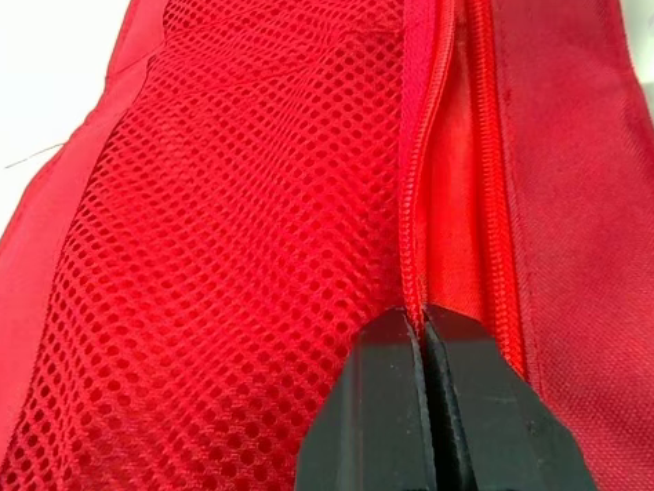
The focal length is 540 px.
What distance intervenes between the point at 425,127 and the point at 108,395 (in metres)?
0.087

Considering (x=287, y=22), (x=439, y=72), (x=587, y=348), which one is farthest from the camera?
(x=287, y=22)

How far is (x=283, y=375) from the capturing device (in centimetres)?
10.4

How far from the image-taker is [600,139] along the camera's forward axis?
120 mm

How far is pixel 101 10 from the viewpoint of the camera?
24.8 centimetres

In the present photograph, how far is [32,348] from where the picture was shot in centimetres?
13.2

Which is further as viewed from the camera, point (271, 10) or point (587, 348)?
point (271, 10)

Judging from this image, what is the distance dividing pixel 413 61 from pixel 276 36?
52mm

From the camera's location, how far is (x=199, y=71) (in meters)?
0.170

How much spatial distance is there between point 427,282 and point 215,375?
0.046 m

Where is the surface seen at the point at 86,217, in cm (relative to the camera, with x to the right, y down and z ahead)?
(-6.2, -0.7, 14.6)

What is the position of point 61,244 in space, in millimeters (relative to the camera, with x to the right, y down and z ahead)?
(-68, 0, 145)

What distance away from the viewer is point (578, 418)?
0.293ft

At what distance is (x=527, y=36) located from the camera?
13.6cm

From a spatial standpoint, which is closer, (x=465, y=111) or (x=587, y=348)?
(x=587, y=348)

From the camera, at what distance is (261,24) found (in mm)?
169

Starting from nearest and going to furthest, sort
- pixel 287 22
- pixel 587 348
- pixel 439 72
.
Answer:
pixel 587 348
pixel 439 72
pixel 287 22

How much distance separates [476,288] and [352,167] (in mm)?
40

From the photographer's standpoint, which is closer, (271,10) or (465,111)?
(465,111)

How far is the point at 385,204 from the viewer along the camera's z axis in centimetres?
11.5

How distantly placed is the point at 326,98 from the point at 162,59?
0.075m

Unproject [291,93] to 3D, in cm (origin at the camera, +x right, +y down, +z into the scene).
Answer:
(-0.9, -4.0, 14.6)

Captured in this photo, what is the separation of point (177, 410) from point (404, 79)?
0.293 ft
